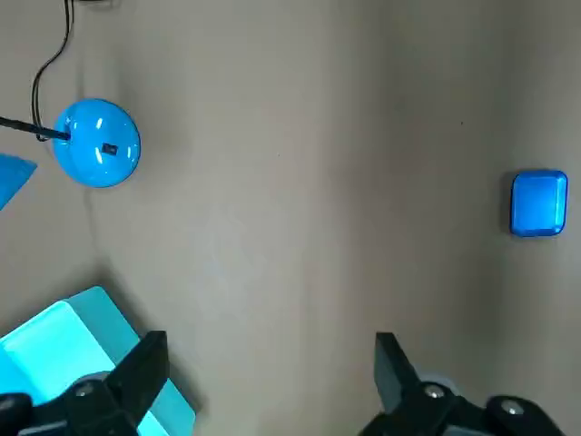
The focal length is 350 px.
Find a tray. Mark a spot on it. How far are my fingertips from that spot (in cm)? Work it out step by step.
Where the fingertips would meet: pixel (273, 337), depth ≈ 15.6 cm
Tray: pixel (539, 204), depth ≈ 55.9 cm
Ahead = object depth - fingertip depth = 55.9 - 15.6 = 40.3 cm
Right of the fingertips ≈ 40.5 cm
Down from the fingertips ≈ -8.0 cm
Straight-line distance = sqrt(ahead^2 + right^2 + down^2) = sqrt(40.3^2 + 40.5^2 + (-8.0)^2) = 57.7 cm
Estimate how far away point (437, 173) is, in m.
0.584
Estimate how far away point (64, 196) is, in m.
0.595
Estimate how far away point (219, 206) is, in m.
0.595
